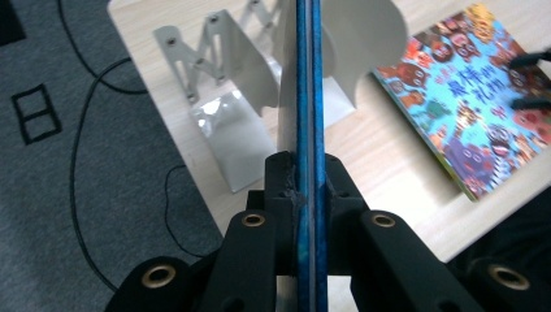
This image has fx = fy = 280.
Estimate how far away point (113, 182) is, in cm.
97.2
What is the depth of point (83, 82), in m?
1.05
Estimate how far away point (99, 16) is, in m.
1.12
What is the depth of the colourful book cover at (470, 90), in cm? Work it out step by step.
Real size ≈ 25.1 cm
Edge pixels: (426, 32), (526, 162)
Apparent size = √((526 − 426)² + (162 − 32)²) = 164 px
Depth = focal length × real size ÷ apparent size = 280 × 25.1 ÷ 164 = 42.9 cm
